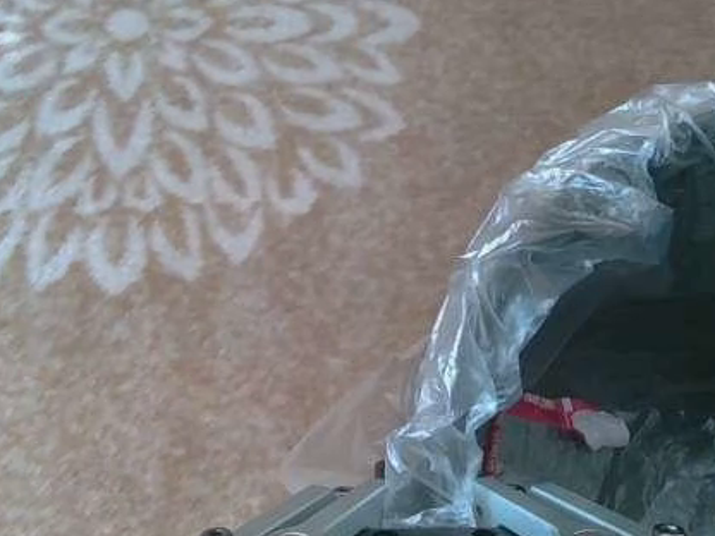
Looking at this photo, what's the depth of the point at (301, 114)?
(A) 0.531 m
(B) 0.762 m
(A) 0.531 m
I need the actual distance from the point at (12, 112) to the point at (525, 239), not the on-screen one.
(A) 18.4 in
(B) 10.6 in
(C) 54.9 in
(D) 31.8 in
(A) 18.4 in
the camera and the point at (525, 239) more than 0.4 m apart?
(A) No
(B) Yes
(A) No
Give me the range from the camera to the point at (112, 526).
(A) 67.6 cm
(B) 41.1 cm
(B) 41.1 cm
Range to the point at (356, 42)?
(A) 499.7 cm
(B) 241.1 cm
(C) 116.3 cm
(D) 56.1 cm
(D) 56.1 cm
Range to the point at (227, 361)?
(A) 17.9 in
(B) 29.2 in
(A) 17.9 in
